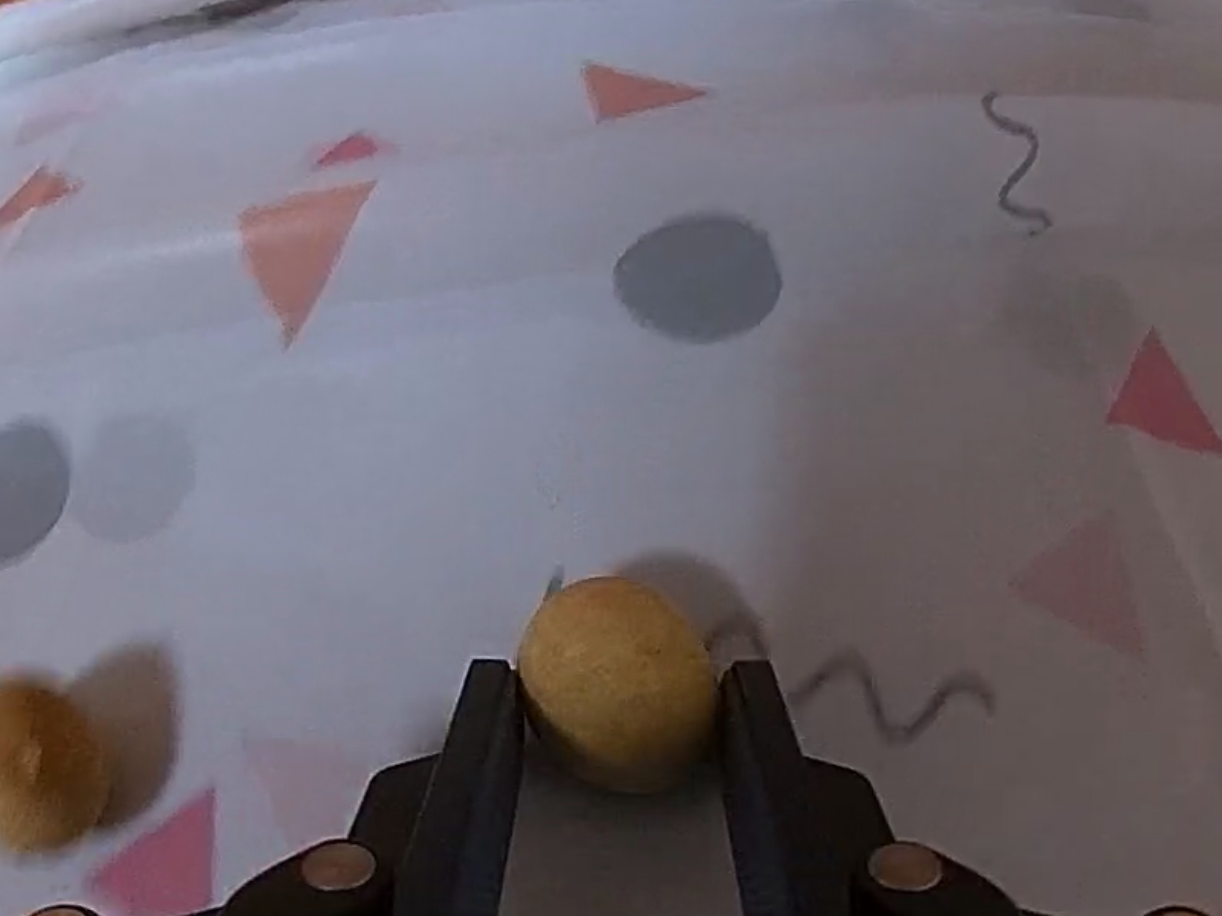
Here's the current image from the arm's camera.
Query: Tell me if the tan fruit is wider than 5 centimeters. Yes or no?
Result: no
